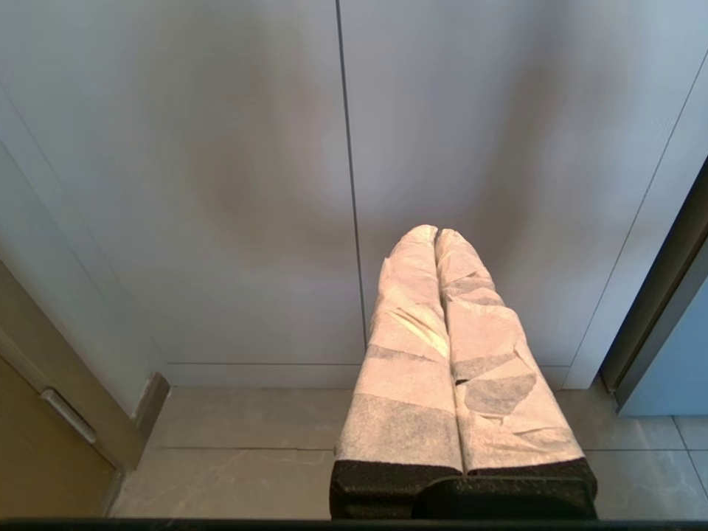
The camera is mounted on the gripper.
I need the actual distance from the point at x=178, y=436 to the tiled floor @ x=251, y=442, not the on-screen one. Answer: It comes to 16 centimetres.
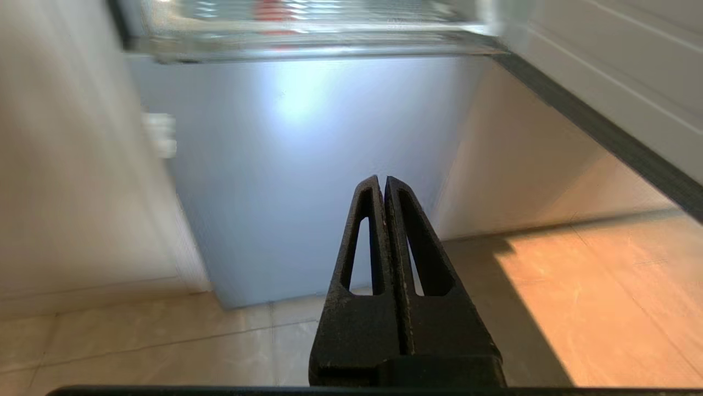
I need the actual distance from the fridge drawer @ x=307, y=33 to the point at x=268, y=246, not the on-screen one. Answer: It comes to 53 centimetres.
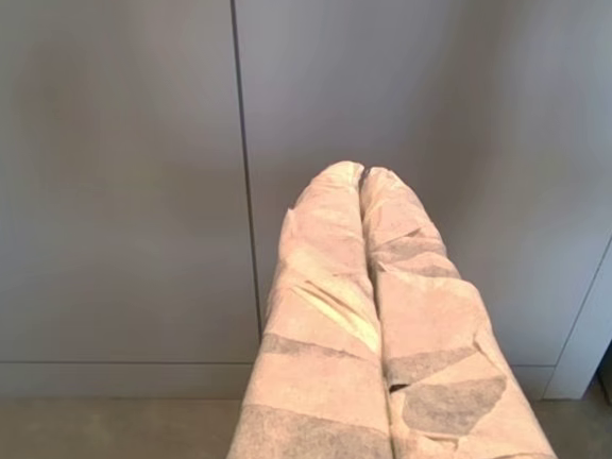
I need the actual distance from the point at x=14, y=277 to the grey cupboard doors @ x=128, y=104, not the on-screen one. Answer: It comes to 33 centimetres.
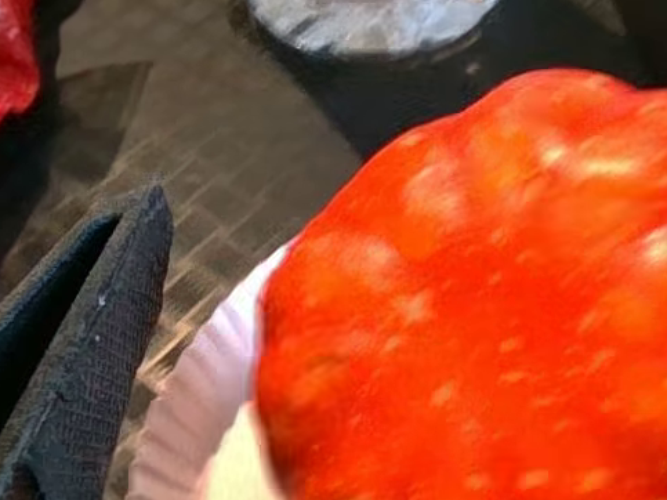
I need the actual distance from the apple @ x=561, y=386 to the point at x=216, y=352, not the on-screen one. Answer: It comes to 7 centimetres.
